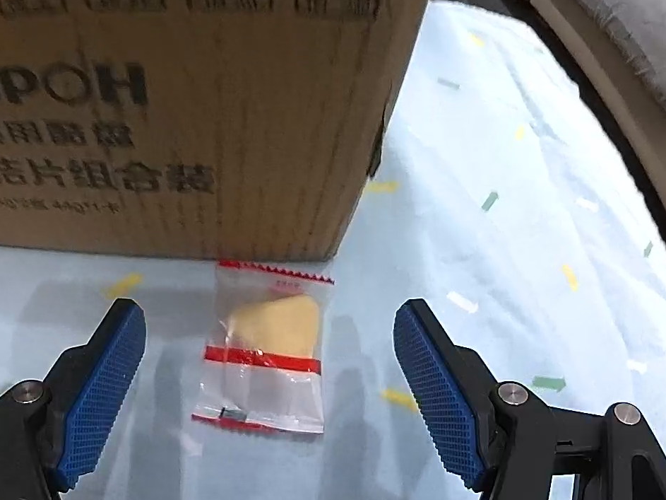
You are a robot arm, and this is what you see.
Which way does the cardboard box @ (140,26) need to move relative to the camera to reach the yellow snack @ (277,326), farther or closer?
farther

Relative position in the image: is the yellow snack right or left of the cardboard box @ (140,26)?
right

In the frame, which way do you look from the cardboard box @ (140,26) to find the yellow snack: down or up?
down

